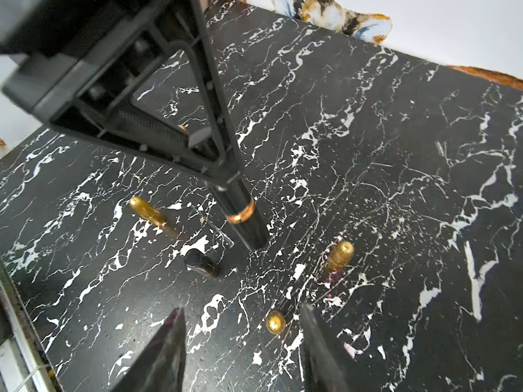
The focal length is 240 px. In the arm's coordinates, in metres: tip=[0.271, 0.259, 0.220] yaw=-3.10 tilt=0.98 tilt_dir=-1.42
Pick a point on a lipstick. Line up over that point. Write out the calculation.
Lipstick: pixel (244, 216)
Spot straight below the gripper: (270, 323)
Gap right in the image ≈ -0.005 m
Gap up in the image ≈ 0.049 m
Image right, in the arm's axes = (cos(yaw), sin(yaw)) = (cos(-3.10), sin(-3.10)) = (-0.999, -0.042)
Image up, in the arm's axes = (-sin(yaw), cos(yaw)) = (0.042, -0.999)
Move = gap right × image right + gap up × image up = -0.005 × (-0.999, -0.042) + 0.049 × (0.042, -0.999) = (0.007, -0.049) m
Goal = tip + move = (0.271, 0.259) + (0.007, -0.049) = (0.278, 0.210) m
Distance to move = √(0.007² + (-0.049)²) = 0.049 m
Lined up to begin with (within 0.02 m)? 0.049 ≥ 0.02, so no
